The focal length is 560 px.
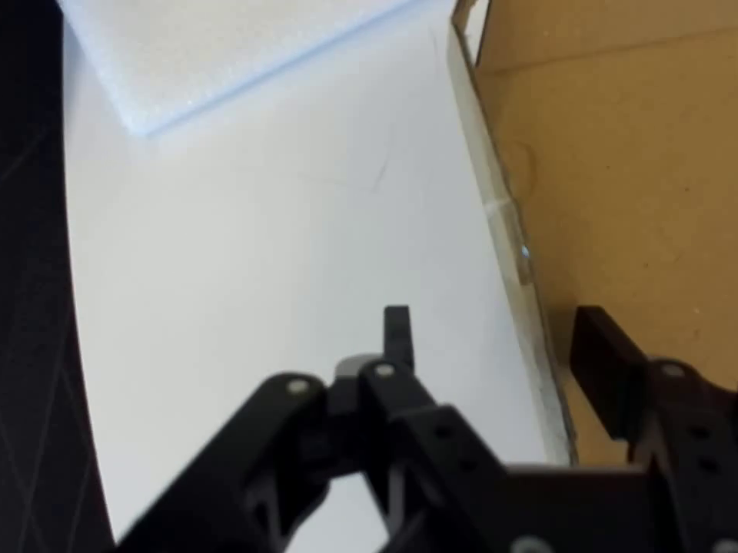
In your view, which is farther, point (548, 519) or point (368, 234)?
point (368, 234)

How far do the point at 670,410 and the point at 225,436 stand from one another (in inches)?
3.17

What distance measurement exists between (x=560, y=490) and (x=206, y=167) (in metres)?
0.232

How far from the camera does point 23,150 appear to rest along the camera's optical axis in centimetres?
109.6

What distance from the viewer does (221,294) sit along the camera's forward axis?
285 millimetres

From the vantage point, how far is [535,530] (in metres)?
0.072

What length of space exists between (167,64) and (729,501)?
271mm

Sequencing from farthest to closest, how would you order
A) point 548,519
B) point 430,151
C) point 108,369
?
1. point 108,369
2. point 430,151
3. point 548,519

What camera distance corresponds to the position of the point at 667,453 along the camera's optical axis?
0.089 metres

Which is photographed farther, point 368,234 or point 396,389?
point 368,234

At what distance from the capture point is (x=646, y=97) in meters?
0.196

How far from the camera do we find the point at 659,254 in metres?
0.203

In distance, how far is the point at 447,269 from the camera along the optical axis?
0.885 feet

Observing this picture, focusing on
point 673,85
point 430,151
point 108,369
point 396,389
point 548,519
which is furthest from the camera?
point 108,369

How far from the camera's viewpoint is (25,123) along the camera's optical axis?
1087 mm

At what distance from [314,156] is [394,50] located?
6.0 centimetres

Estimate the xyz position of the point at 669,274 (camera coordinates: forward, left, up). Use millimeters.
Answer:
(203, -110, 1)

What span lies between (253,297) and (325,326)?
3.9 cm

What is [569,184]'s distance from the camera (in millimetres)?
200

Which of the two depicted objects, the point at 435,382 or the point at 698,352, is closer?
the point at 698,352

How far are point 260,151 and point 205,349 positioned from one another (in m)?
0.104

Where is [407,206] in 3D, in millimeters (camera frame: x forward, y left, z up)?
(267, -18, 33)

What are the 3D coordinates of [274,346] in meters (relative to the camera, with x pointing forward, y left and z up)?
(0.286, 0.048, -0.035)
